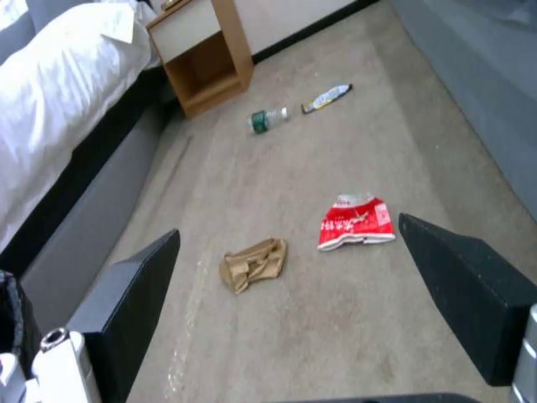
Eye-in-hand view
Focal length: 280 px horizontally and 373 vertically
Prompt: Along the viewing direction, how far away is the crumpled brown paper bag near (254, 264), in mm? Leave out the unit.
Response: 665

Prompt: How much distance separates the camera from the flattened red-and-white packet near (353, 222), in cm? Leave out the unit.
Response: 62.5

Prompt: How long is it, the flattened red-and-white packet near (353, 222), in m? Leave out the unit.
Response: 0.150

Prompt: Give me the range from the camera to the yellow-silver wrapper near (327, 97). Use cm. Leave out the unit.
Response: 106.9

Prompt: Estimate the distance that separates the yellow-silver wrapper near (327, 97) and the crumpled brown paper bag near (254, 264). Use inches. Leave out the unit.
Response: 24.9

